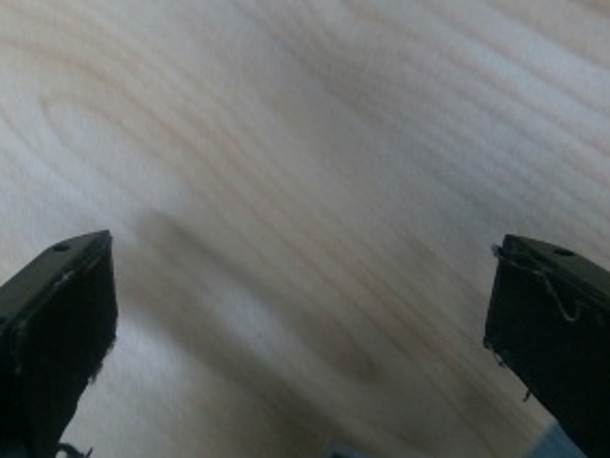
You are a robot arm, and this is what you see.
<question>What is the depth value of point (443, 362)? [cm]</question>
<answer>It's roughly 12 centimetres from the lens.</answer>
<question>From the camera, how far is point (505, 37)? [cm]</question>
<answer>The camera is 12 centimetres from point (505, 37).</answer>
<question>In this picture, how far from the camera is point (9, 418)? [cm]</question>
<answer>6 centimetres, roughly.</answer>
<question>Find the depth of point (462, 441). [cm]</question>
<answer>Roughly 12 centimetres from the viewpoint.</answer>
